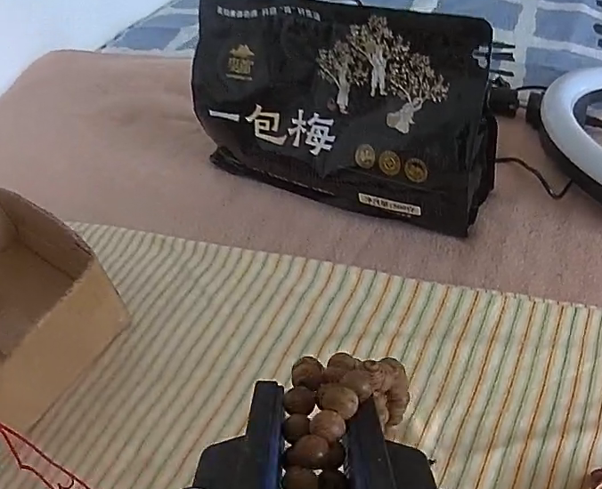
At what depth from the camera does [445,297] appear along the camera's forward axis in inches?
13.05

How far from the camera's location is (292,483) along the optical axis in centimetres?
10.2

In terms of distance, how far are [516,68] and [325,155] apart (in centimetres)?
29.7

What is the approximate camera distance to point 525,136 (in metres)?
0.441

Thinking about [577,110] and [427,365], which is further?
[577,110]

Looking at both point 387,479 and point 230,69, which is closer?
point 387,479

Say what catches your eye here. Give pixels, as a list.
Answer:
- brown wooden bead necklace (318,457)

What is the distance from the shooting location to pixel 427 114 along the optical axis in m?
0.334

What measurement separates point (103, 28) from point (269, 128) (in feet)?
1.744

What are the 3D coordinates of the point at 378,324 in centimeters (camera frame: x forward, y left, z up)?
(32.7, -4.7, -4.8)

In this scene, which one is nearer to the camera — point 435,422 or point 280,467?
point 280,467

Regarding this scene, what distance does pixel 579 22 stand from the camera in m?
0.637

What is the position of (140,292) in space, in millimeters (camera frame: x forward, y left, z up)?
(374, 113, -33)

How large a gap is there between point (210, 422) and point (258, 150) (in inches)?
8.51

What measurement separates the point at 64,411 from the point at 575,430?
0.985 ft

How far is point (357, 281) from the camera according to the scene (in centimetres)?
35.0

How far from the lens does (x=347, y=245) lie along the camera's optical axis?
0.381 metres

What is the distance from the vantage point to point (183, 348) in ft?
1.100
